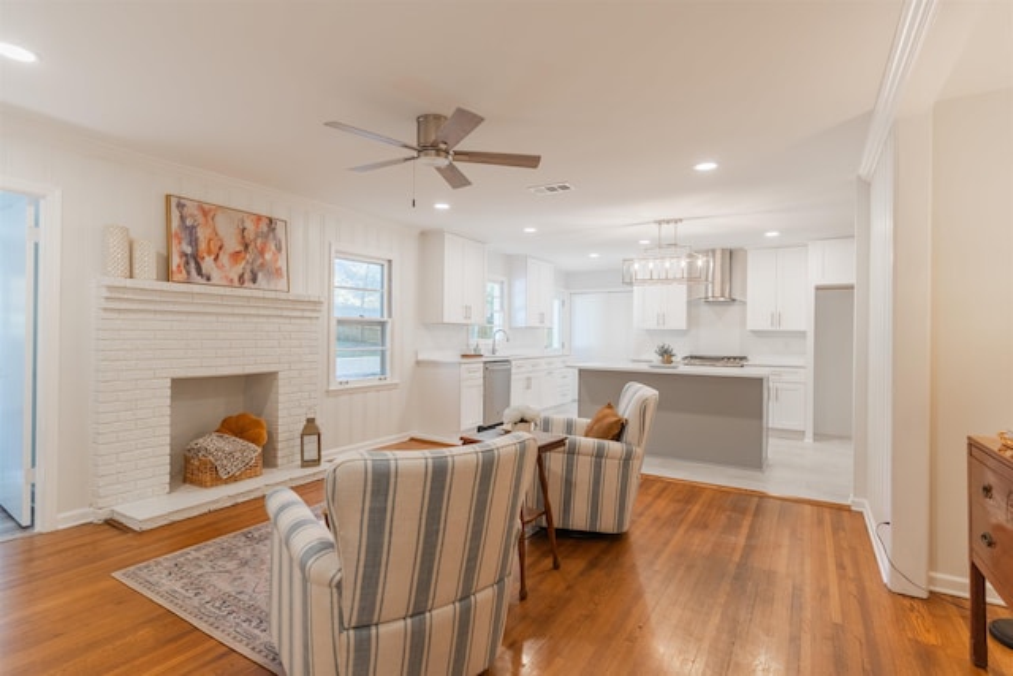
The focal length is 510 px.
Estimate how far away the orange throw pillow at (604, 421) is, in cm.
330.0
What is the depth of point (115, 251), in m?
3.49
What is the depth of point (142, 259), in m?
3.62
